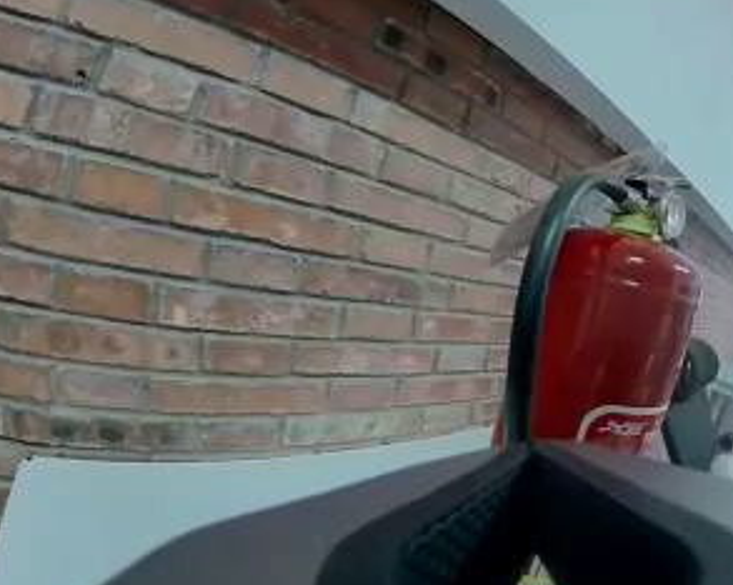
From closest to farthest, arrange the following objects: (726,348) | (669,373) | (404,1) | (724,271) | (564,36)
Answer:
(669,373) → (564,36) → (404,1) → (724,271) → (726,348)

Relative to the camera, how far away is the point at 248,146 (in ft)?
1.532

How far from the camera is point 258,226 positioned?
50.0 centimetres

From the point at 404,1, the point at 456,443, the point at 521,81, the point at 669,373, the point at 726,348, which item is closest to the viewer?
the point at 669,373

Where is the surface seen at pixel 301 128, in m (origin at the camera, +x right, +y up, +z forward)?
(-0.092, 0.205, 0.483)

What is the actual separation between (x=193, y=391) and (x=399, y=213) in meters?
0.371

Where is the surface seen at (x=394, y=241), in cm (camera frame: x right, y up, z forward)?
(3.9, 7.7, 57.7)

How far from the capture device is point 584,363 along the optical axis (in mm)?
210

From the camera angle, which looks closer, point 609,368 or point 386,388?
point 609,368

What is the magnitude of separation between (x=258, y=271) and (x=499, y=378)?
514 millimetres

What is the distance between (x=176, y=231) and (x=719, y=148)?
4.204 ft

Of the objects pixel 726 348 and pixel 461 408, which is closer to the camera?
pixel 461 408

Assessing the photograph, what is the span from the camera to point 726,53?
1.997 feet

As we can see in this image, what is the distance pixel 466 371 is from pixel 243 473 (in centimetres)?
41.2

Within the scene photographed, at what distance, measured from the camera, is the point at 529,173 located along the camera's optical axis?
0.642m

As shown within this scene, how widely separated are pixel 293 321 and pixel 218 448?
212 millimetres

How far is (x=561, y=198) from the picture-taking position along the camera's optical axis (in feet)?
0.507

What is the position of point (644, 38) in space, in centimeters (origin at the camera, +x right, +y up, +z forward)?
(47.5, 48.7, 47.6)

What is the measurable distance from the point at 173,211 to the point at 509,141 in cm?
52.3

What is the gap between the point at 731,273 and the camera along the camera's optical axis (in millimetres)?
1349

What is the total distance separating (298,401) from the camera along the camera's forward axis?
58.3 cm

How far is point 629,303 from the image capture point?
7.72 inches
